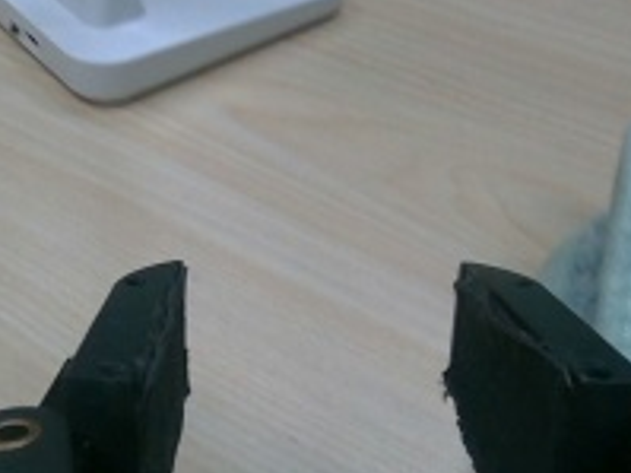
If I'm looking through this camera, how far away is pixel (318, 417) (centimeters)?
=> Around 15.7 centimeters
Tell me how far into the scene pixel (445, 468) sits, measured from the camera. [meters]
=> Around 0.153 meters
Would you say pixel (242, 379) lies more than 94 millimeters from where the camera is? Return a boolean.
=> True
